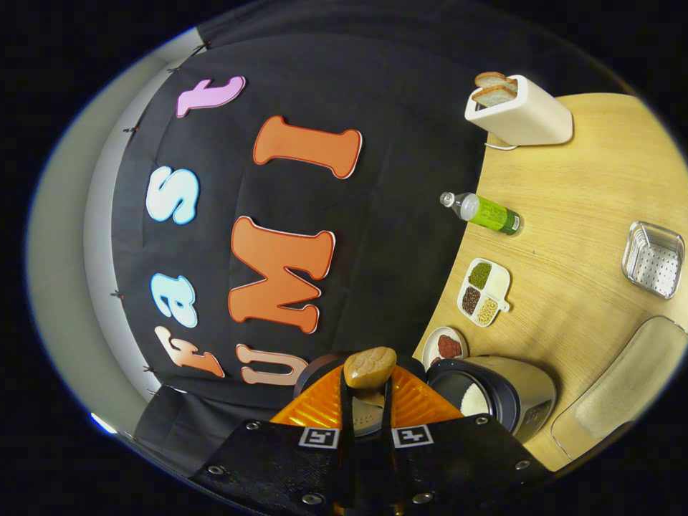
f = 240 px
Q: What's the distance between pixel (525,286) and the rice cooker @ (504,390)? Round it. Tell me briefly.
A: The estimated distance from the rice cooker @ (504,390) to pixel (525,286) is 0.28 m.
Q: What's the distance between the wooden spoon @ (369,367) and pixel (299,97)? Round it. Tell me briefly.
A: The estimated distance from pixel (299,97) to the wooden spoon @ (369,367) is 0.73 m.
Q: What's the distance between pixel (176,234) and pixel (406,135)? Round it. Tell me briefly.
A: The estimated distance from pixel (406,135) to pixel (176,234) is 0.79 m.
